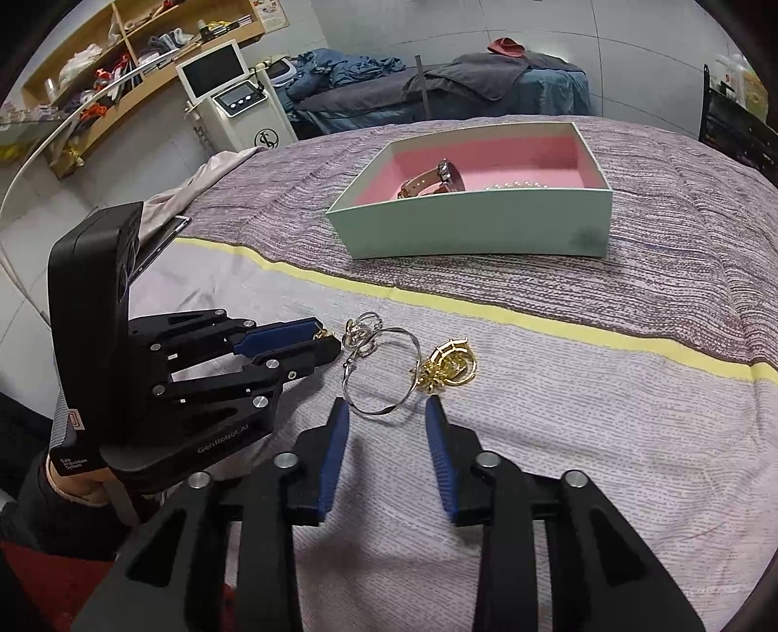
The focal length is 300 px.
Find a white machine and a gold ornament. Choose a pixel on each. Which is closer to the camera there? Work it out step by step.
White machine: at (238, 112), depth: about 99.2 cm
Gold ornament: at (450, 367), depth: about 14.3 cm
Depths: 14.3 < 99.2
Closer: gold ornament
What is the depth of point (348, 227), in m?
0.214
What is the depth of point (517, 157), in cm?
24.1
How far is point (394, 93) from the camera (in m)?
0.837
